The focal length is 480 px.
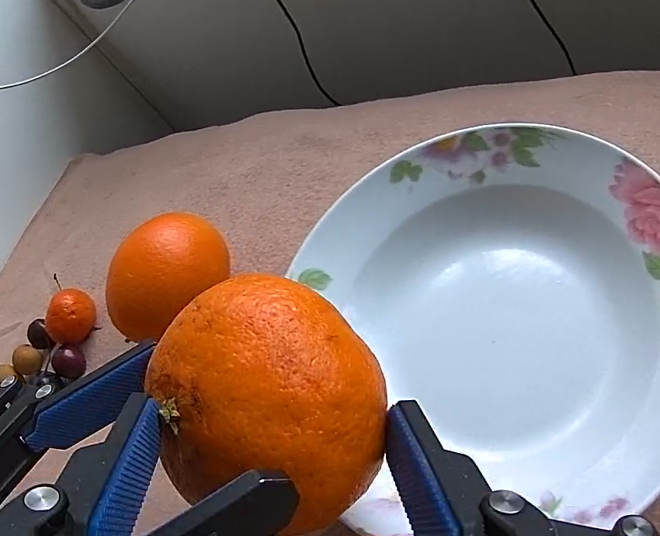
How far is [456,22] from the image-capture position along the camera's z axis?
361 millimetres

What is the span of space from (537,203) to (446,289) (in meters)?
0.055

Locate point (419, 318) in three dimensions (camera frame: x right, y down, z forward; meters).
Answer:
(0.039, 0.021, 0.203)

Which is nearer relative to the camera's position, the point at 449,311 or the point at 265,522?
the point at 265,522

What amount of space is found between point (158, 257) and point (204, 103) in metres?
0.390

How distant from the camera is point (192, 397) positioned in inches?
4.16

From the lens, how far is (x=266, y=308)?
11.6 cm

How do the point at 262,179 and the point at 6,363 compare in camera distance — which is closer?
the point at 262,179

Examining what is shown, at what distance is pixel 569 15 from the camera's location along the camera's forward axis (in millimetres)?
317

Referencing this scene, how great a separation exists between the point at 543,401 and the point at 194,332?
0.127m

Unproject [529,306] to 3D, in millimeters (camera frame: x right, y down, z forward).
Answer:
(82, 15, 183)

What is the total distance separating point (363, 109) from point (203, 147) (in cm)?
13.5

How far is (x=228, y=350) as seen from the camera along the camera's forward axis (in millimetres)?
108

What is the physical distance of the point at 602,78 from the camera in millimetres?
232

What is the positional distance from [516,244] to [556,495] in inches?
4.23

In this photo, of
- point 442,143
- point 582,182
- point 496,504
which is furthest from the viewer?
point 442,143

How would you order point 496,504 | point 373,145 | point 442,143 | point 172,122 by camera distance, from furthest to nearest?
1. point 172,122
2. point 373,145
3. point 442,143
4. point 496,504

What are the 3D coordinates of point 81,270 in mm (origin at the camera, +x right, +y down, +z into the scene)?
(-202, 1, 355)

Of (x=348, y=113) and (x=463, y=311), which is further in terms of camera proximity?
(x=348, y=113)

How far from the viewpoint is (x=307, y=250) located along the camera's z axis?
21.5 cm

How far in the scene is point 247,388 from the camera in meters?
0.103

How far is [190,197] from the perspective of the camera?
1.088 feet

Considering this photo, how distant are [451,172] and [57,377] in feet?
0.916
